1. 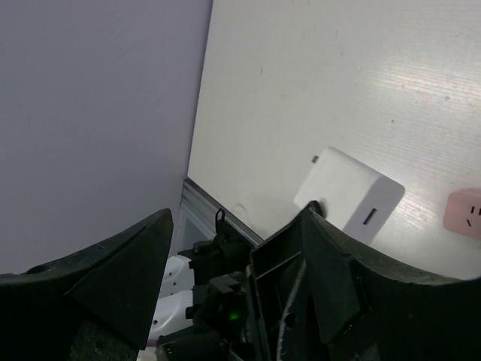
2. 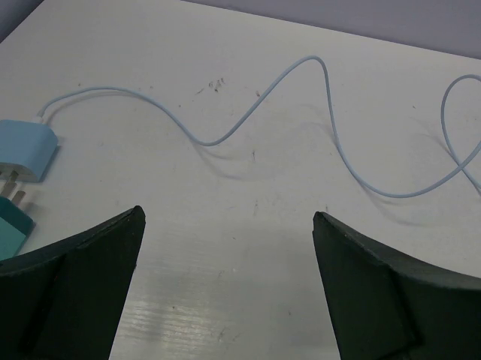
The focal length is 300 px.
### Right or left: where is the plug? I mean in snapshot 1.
right

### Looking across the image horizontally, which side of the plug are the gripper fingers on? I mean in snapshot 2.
right

